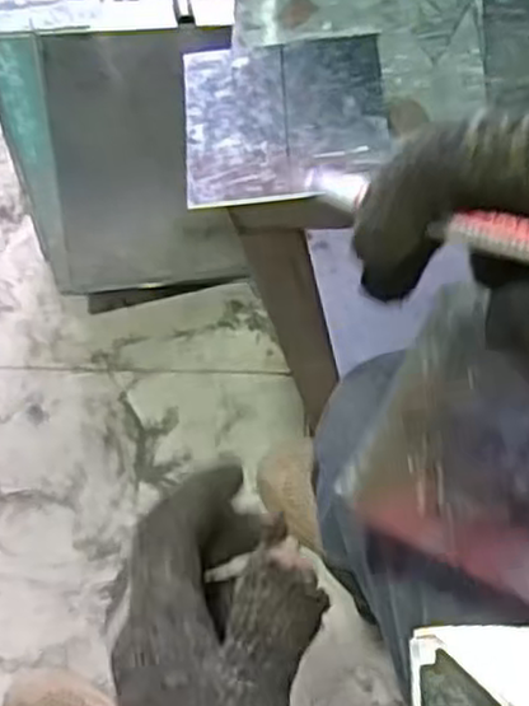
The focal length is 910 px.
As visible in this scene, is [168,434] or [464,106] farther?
[168,434]

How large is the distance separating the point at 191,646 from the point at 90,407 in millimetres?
714

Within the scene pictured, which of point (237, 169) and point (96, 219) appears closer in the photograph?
point (237, 169)

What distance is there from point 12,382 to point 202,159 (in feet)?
2.066

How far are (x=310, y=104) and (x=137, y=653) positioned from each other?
11.93 inches

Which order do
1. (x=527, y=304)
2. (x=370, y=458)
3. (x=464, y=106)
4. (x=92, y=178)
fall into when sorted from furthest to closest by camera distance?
1. (x=92, y=178)
2. (x=464, y=106)
3. (x=370, y=458)
4. (x=527, y=304)

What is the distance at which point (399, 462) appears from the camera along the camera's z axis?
341 mm

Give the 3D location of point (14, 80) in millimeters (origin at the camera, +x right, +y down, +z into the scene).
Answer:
(-231, -252, 872)

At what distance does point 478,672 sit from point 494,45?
0.329 m

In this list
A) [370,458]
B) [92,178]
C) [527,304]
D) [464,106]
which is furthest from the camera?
[92,178]

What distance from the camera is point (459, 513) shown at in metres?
0.340

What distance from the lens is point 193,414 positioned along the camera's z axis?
1029 millimetres

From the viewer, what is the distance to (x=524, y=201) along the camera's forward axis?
273 mm

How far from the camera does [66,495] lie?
102.0cm

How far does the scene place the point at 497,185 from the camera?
271 millimetres

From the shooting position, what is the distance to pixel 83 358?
1.050 meters

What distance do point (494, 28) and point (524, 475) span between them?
0.284 meters

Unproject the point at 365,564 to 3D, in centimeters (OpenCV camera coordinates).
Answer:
(5.1, 10.6, 45.5)

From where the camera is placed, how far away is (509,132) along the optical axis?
0.886 ft

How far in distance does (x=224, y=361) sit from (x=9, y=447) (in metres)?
0.256

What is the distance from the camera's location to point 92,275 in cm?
98.8

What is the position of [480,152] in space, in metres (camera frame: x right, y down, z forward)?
(0.065, -0.060, 0.271)

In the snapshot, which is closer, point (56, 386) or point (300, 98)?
point (300, 98)
